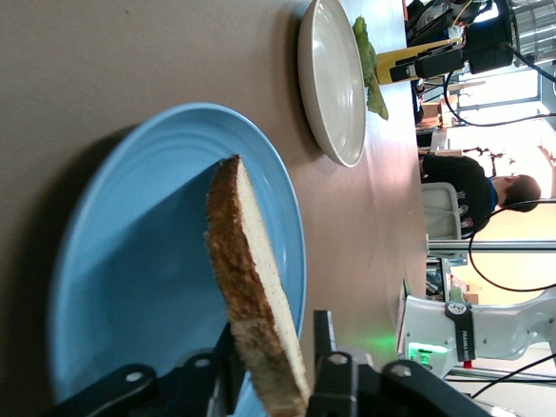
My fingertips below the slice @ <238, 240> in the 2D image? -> yes
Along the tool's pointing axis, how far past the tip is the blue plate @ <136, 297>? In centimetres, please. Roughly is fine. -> 1cm
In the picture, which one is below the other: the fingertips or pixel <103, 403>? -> pixel <103, 403>
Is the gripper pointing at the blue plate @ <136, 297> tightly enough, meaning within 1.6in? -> no
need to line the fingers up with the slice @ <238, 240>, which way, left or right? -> left
